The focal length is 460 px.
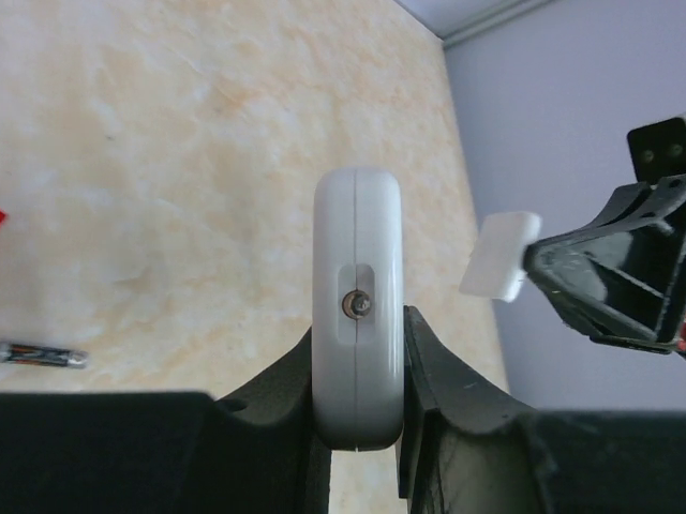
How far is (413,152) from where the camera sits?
0.661 m

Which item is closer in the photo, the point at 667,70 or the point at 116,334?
the point at 116,334

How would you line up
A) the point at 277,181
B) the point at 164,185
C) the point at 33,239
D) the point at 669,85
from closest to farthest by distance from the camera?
1. the point at 33,239
2. the point at 164,185
3. the point at 277,181
4. the point at 669,85

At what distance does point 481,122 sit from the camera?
0.866m

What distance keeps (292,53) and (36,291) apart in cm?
33.3

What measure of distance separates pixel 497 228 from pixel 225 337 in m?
0.211

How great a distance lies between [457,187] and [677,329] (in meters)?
0.573

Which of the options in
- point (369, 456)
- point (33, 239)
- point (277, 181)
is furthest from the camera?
point (369, 456)

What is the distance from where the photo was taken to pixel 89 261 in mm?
279

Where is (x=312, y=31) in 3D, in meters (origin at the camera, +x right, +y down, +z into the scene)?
(-0.033, -0.248, 0.509)

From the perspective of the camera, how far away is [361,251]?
0.087 m

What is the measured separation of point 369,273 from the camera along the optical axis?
0.284ft

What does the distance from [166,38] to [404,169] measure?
1.164 feet

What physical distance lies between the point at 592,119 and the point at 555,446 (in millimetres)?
861

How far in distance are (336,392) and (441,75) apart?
0.827 metres

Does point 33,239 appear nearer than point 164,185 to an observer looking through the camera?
Yes

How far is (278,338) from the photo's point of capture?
0.387m

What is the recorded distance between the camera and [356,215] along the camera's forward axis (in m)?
0.087

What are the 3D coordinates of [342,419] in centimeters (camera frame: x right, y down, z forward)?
(0.0, 3.0, 8.6)

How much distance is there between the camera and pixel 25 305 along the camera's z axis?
0.818 ft

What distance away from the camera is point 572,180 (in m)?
0.776

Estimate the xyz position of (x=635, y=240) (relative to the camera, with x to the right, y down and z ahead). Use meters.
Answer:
(0.158, -0.009, 0.240)

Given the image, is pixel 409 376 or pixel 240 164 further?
pixel 240 164
